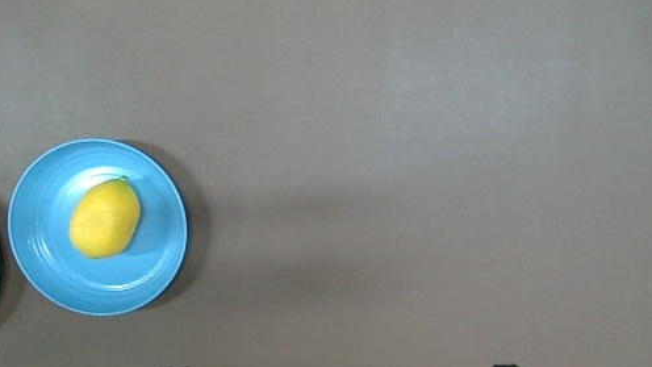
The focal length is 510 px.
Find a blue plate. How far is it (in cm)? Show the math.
Position in the image: (116, 284)
Edge pixels: (9, 227), (187, 227)
Size in pixels = 187 - 9 = 178 px
Physical size ~ 19.6 cm
Depth = focal length * physical size / size in pixels = 510 * 19.6 / 178 = 56.2 cm
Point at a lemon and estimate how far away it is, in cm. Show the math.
Position in the image: (107, 212)
Edge pixels: (89, 190), (120, 251)
Size in pixels = sqrt((120 - 89)**2 + (251 - 190)**2) = 68 px
Physical size ~ 7.1 cm
Depth = focal length * physical size / size in pixels = 510 * 7.1 / 68 = 53.2 cm
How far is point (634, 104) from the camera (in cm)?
56.8
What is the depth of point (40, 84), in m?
0.567
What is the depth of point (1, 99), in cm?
56.8
